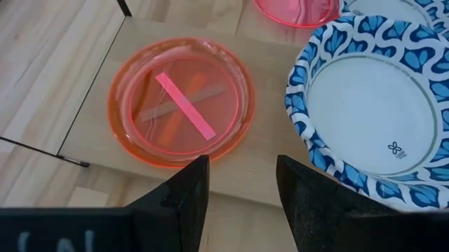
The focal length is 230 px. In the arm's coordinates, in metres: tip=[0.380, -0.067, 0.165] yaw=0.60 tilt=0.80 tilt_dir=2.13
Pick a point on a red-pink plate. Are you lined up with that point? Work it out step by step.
Red-pink plate: at (181, 101)
Spot straight below the gripper: (229, 208)
Offset right in the picture ≈ -0.055 m
Offset up in the picture ≈ 0.106 m
Picture right, in the arm's axes = (cos(yaw), sin(yaw)) = (cos(0.60), sin(0.60)) = (0.825, 0.565)
Picture up, in the arm's axes = (-sin(yaw), cos(yaw)) = (-0.565, 0.825)
Move = offset right × picture right + offset up × picture up = -0.055 × (0.825, 0.565) + 0.106 × (-0.565, 0.825) = (-0.105, 0.056) m
New position = tip + move = (0.380, -0.067) + (-0.105, 0.056) = (0.275, -0.011) m
Distance to move = √((-0.105)² + 0.056²) = 0.119 m
Lined up (within 0.02 m)? 0.119 ≥ 0.02, so no
